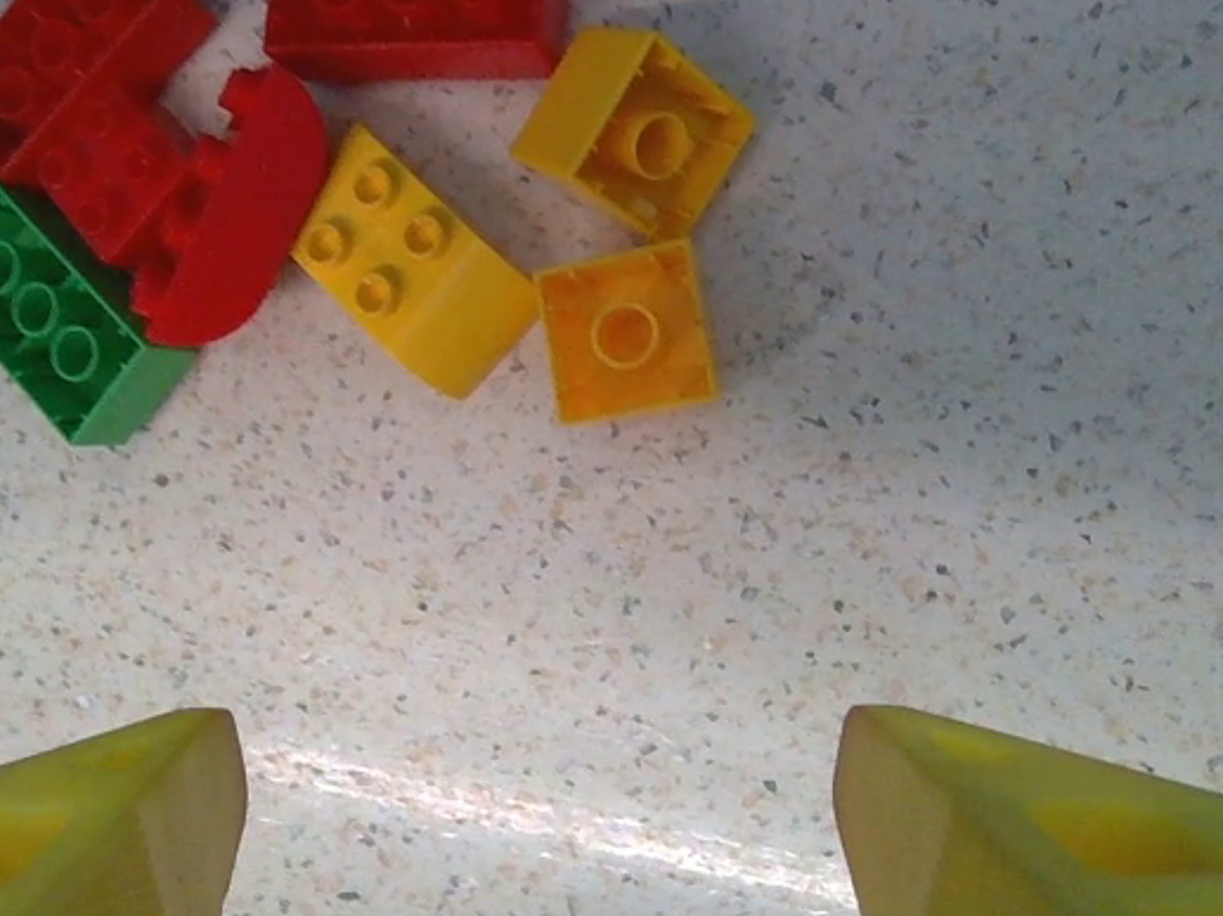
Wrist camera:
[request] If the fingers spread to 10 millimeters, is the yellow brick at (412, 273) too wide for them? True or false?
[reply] true
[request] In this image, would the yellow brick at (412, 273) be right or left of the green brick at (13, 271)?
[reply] right
